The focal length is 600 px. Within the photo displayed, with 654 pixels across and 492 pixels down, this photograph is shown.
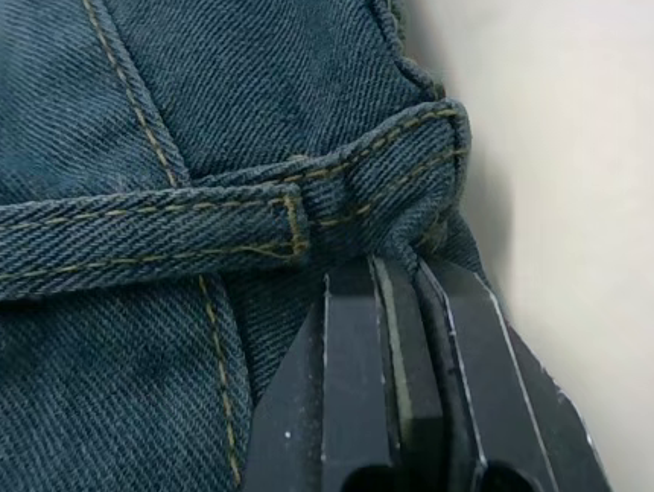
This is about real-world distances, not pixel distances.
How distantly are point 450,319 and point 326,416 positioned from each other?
2.0 cm

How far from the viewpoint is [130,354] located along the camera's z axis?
8.9 cm

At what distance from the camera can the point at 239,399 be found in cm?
8.5

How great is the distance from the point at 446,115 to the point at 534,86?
3.0 centimetres

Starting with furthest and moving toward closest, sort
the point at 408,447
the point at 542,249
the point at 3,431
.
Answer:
the point at 542,249 > the point at 3,431 > the point at 408,447

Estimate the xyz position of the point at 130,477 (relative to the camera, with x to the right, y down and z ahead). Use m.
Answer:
(-0.026, 0.031, 0.082)

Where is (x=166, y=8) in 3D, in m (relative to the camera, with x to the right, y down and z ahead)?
(-0.030, -0.044, 0.113)

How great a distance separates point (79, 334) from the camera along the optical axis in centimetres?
8.9

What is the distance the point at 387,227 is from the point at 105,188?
44 mm

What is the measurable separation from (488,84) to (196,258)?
0.224ft

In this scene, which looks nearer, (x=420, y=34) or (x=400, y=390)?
(x=400, y=390)

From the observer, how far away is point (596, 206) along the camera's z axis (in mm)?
105

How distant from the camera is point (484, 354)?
0.215 ft

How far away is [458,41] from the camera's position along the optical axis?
12.5cm

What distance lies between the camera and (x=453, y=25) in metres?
0.126

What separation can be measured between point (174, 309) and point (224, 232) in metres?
0.014

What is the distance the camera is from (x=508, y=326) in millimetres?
70

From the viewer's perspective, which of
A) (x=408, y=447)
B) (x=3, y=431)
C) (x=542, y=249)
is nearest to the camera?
(x=408, y=447)

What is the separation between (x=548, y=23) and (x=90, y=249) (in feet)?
0.319

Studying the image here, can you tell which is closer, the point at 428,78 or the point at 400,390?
the point at 400,390

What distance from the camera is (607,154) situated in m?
0.108

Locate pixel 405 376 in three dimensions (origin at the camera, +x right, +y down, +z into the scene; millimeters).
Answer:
(9, 14, 66)

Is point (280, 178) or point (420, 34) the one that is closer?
point (280, 178)
